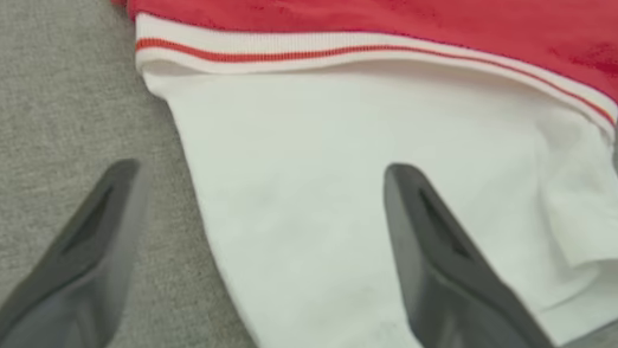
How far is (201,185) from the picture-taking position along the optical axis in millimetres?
155

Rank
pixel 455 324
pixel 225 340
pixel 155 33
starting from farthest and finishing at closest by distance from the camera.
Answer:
pixel 155 33
pixel 225 340
pixel 455 324

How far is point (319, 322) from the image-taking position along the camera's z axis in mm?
141

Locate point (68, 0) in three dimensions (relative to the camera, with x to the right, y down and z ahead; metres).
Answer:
(-0.088, -0.064, 0.200)

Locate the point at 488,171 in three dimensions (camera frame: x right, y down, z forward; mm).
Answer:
(52, -1, 176)

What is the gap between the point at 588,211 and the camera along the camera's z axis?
0.169 metres

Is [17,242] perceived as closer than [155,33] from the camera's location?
Yes

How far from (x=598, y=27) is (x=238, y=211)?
0.148m

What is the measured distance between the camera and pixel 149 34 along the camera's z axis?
0.574ft

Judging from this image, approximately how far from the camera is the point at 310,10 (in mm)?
201

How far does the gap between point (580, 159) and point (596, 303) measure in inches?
1.64

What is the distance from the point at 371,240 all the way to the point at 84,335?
0.092 metres

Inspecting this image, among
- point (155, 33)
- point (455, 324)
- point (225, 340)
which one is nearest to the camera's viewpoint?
point (455, 324)

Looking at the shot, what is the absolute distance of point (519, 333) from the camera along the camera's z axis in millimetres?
74

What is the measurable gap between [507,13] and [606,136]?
5.8 cm

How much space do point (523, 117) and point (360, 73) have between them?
5.3 cm

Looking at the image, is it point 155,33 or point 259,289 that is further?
point 155,33

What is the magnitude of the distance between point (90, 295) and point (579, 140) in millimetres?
154

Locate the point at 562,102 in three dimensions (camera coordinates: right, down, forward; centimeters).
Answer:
(7.8, -2.2, 18.6)

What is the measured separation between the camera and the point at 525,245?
16.4 centimetres

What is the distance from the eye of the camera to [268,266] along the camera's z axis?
14.6cm

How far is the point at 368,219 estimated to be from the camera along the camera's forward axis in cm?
15.9
